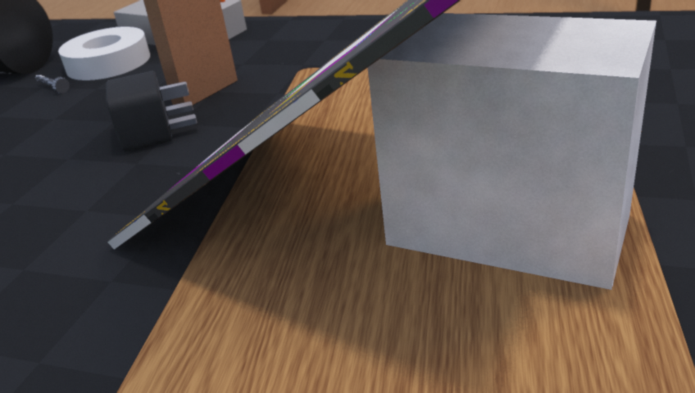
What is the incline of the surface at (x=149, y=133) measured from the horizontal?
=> around 90°
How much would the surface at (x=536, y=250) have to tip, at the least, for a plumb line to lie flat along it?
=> around 0°
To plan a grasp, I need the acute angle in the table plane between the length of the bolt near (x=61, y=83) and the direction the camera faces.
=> around 47°
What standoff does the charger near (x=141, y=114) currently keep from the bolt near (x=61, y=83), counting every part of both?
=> around 10.0 centimetres
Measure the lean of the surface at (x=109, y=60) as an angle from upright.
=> around 0°
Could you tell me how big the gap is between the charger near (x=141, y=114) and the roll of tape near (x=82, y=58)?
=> around 10.5 centimetres
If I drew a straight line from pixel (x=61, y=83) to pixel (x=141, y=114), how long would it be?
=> around 14.8 centimetres
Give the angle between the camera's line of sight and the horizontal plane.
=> around 33°
